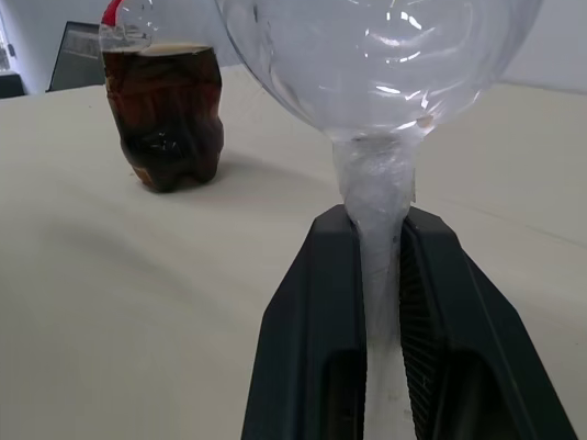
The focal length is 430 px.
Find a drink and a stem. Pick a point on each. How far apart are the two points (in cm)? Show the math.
Drink: pixel (162, 86), depth ~ 26.1 cm
Stem: pixel (374, 166), depth ~ 8.5 cm
Offset across the image ~ 12.2 cm
Depth offset = 26.1 - 8.5 = 17.6 cm
Total distance = sqrt(offset across the image**2 + depth offset**2) = sqrt(12.2**2 + 17.6**2) = 21.4 cm
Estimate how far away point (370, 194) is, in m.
0.08
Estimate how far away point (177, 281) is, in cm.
20.2
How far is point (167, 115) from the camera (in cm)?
26.7
